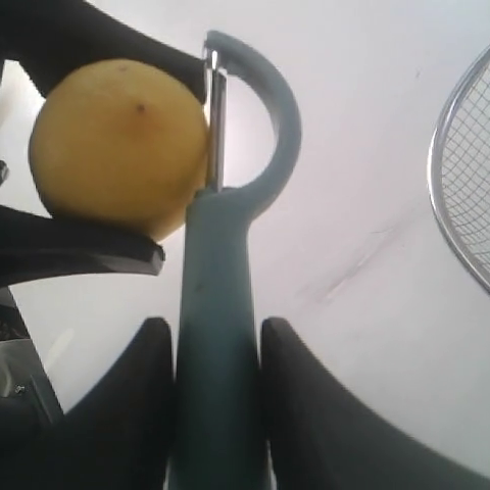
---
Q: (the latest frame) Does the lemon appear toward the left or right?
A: left
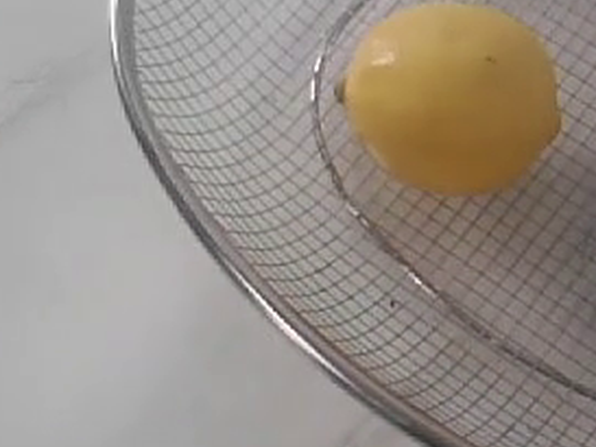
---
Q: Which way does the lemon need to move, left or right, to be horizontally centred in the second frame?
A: left
